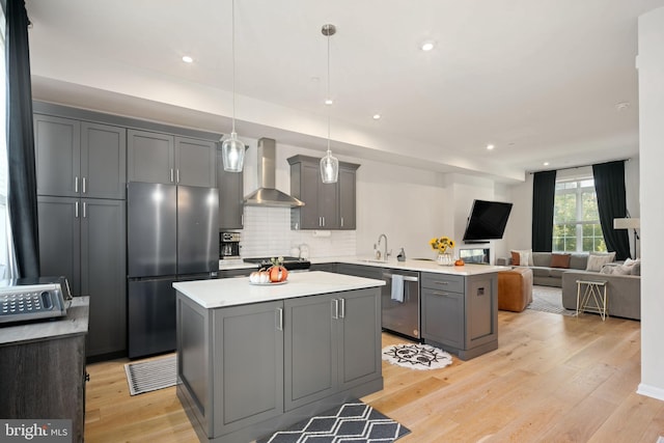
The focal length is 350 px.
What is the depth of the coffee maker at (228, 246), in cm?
462.5
